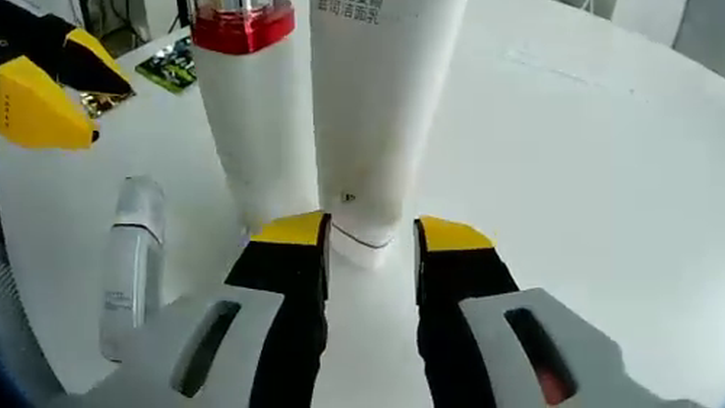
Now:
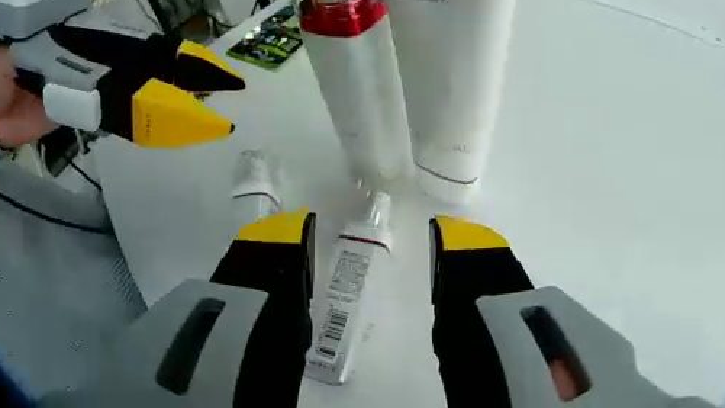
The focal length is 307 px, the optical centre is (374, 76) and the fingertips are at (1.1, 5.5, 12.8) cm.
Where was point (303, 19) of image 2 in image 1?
[196, 29]
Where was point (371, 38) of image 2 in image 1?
[269, 60]
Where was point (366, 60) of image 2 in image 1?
[259, 86]
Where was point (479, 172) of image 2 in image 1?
[393, 233]
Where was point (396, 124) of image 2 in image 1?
[290, 168]
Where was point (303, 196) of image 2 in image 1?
[186, 236]
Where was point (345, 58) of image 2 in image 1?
[235, 81]
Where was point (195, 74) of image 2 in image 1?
[80, 70]
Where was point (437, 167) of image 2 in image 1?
[344, 223]
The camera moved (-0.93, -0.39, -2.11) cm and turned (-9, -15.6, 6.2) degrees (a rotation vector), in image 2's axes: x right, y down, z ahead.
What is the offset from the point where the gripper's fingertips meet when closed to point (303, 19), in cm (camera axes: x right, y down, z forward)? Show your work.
Match in image 1: (196, 29)
Lens distortion: large, but it has little effect on this depth
Corrected for the turn = (196, 29) rotated by (9, 15.6, -6.2) degrees = (285, 0)
Parallax in y = 0 - 19 = -19 px
Pixels from centre = 0 - 76 = -76 px
Depth = (focal length × move down - pixels from centre × move ahead) / parallax = (307 × (-0.39) - (-76) × (-2.11)) / (-19) = (-119.73 - 160.36) / (-19) = -280.09 / (-19) = 14.7 cm
Right of the camera = (x - centre x) × depth / focal length = (303 - 374) × 14.7 / 307 = -3.4 cm
Down from the camera = (y - centre y) × depth / focal length = (19 - 76) × 14.7 / 307 = -2.7 cm
Offset = (right, down, depth) - fingertips = (-3.4, -2.7, 14.7) - (1.1, 5.5, 12.8) = (-4.5, -8.2, 1.9) cm
Would closing now pinch that exact spot? no
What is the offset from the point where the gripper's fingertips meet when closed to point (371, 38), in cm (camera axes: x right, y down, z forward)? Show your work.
Match in image 1: (269, 60)
Lens distortion: too large to triangulate
Depth by eye ≈ 13.5 cm
Right of the camera = (x - centre x) × depth / focal length = (371 - 374) × 13.5 / 307 = -0.1 cm
Down from the camera = (y - centre y) × depth / focal length = (38 - 76) × 13.5 / 307 = -1.7 cm
Offset = (right, down, depth) - fingertips = (-0.1, -1.7, 13.5) - (1.1, 5.5, 12.8) = (-1.2, -7.2, 0.7) cm
Would closing now pinch that exact spot? no
